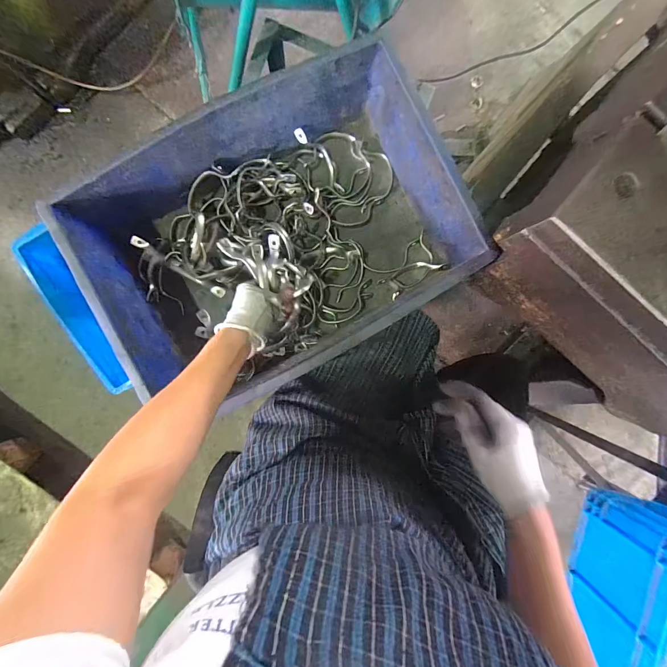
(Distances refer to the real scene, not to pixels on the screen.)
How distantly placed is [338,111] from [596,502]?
0.776 metres

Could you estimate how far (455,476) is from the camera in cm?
44.7

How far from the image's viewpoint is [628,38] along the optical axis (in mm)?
520

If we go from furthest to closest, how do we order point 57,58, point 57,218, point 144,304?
1. point 57,58
2. point 144,304
3. point 57,218

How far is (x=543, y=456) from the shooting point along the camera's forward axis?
1148 mm

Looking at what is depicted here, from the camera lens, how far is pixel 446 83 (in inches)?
41.80

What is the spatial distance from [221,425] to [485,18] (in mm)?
1575

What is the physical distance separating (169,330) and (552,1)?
5.294 feet

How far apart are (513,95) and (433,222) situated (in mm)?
898

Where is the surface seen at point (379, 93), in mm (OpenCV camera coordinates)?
(71, -366, 511)

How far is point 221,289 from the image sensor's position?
53.8 cm

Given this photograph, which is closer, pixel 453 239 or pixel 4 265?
pixel 453 239

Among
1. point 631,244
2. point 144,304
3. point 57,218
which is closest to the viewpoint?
point 631,244

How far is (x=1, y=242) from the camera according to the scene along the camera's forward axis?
3.305 feet

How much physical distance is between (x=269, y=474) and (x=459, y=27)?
1.454m

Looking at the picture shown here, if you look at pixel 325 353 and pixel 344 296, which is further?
pixel 344 296

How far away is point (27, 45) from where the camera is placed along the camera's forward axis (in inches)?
34.55

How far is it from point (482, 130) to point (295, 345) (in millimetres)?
1018

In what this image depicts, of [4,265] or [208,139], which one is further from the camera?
[4,265]

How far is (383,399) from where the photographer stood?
1.625 feet

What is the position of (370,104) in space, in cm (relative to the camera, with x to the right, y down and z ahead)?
(6.1, -37.6, 54.9)

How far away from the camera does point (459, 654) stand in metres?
0.185

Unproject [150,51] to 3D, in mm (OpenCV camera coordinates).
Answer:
(-563, -868, 1029)
